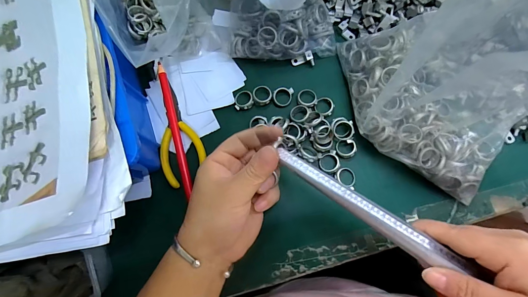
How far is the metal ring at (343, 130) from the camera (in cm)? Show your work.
Edges: (331, 128), (354, 129)
True span ~ 2.4 cm
Span in the image = sqrt((354 - 331)**2 + (129 - 128)**2) = 23 px
Focal length ~ 290 px
Depth = focal length * true span / span in the image = 290 * 2.4 / 23 = 30.3 cm
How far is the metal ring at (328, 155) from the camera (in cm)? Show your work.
Edges: (331, 151), (331, 173)
True span ~ 2.4 cm
Span in the image = 173 - 151 = 22 px
Depth = focal length * true span / span in the image = 290 * 2.4 / 22 = 31.6 cm
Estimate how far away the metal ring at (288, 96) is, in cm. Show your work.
Edges: (272, 96), (292, 96)
True span ~ 2.3 cm
Span in the image = 292 - 272 = 20 px
Depth = focal length * true span / span in the image = 290 * 2.3 / 20 = 33.4 cm
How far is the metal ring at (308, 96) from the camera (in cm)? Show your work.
Edges: (297, 98), (316, 98)
True span ~ 2.2 cm
Span in the image = 316 - 297 = 19 px
Depth = focal length * true span / span in the image = 290 * 2.2 / 19 = 33.6 cm
